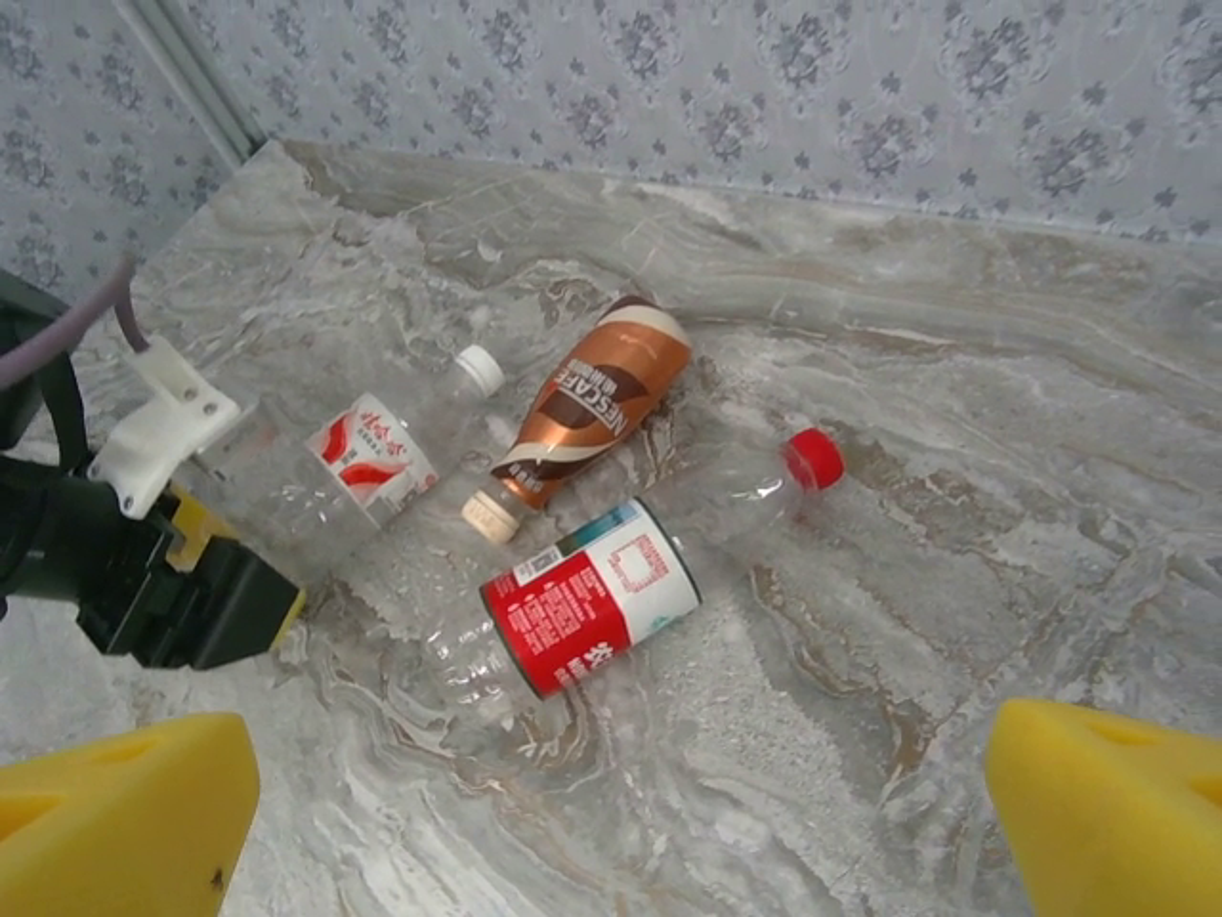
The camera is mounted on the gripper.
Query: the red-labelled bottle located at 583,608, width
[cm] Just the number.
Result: 6
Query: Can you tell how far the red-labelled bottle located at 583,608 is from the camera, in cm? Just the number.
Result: 34
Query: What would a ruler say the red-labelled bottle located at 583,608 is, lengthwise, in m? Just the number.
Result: 0.23
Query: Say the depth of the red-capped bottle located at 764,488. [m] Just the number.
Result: 0.42
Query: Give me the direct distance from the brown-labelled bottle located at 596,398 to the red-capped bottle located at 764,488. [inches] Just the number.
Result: 4
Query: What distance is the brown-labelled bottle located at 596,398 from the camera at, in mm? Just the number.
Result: 417
